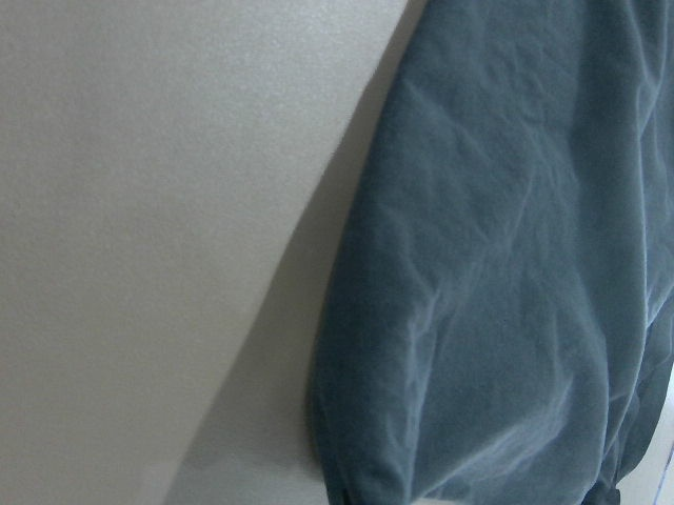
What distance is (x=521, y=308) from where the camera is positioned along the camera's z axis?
0.717ft

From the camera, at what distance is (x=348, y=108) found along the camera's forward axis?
5.91 inches

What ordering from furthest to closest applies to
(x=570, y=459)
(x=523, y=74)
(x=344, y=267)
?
(x=570, y=459) → (x=523, y=74) → (x=344, y=267)

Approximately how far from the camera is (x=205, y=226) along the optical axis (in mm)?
127

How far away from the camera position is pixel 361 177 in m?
0.157

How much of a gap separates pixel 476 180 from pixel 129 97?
12.3 cm

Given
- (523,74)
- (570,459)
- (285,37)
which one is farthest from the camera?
(570,459)

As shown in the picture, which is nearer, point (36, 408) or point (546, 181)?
point (36, 408)

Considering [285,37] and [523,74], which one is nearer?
[285,37]

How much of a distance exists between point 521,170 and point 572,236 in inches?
2.49

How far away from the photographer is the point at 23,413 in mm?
106

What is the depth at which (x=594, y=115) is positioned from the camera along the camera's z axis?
231mm

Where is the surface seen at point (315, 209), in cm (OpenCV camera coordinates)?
(-0.7, -1.4, 14.9)

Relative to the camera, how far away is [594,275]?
0.834 ft

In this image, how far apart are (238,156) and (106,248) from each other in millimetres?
40

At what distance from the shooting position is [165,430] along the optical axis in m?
0.129

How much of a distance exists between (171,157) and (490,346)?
149 millimetres

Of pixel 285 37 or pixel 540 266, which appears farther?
pixel 540 266

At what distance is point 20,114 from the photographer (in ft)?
0.317

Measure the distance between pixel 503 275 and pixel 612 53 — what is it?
0.119 meters

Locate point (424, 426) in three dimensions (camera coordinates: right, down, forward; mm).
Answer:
(33, 64, 183)

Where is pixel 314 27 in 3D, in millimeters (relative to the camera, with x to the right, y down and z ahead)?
(-6, -64, 137)

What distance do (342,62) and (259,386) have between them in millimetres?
100
